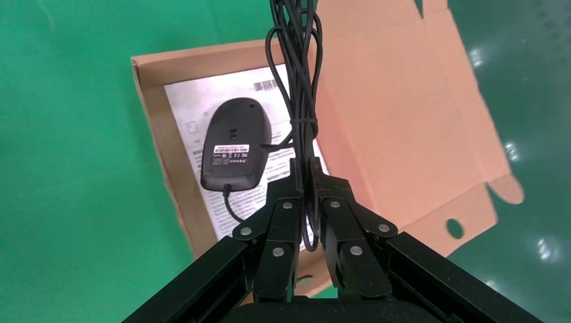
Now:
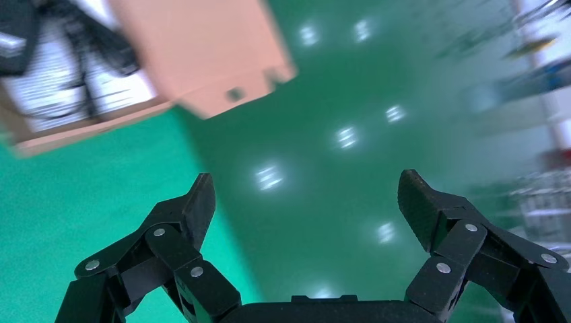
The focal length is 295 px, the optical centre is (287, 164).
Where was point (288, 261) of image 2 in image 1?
out of view
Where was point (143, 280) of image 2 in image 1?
on the gripper
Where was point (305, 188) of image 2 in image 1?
out of view
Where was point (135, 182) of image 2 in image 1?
out of view
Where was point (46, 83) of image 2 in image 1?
hidden
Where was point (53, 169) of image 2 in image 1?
out of view
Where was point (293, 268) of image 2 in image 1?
out of view
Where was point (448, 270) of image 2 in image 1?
on the gripper
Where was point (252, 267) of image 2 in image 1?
out of view
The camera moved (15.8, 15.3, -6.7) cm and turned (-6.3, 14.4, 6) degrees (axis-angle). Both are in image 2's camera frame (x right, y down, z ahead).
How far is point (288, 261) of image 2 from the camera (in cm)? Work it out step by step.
Same point in image 1: out of view, so can't triangulate
Depth: about 52.3 cm
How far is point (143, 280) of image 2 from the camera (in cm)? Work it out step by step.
Same point in image 1: it moves with the camera, so can't triangulate
Depth: about 9.7 cm
